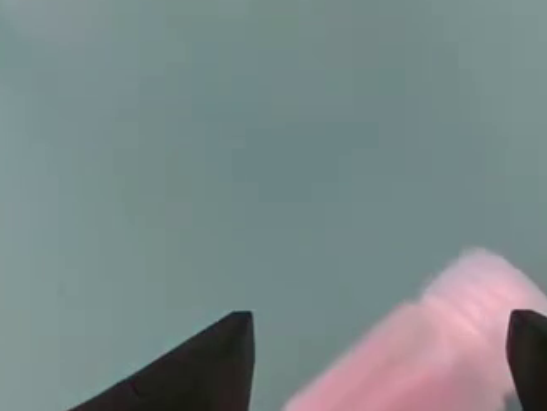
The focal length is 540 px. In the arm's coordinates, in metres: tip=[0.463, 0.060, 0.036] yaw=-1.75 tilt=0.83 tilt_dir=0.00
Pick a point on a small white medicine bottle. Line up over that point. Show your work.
Small white medicine bottle: pixel (412, 390)
Going straight down, the gripper lands at: (388, 353)
Offset right in the image ≈ 0.005 m
Offset up in the image ≈ -0.008 m
Image right, in the arm's axes = (cos(yaw), sin(yaw)) = (cos(-1.75), sin(-1.75)) = (-0.178, -0.984)
Image up, in the arm's axes = (-sin(yaw), cos(yaw)) = (0.984, -0.178)
Move = offset right · image right + offset up · image up = 0.005 · (-0.178, -0.984) + (-0.008) · (0.984, -0.178) = (-0.009, -0.003) m
Goal = tip + move = (0.463, 0.060) + (-0.009, -0.003) = (0.454, 0.057) m
Distance to move = √((-0.009)² + (-0.003)²) = 0.009 m
Lined up before moving (within 0.02 m)? 0.009 < 0.02, so yes
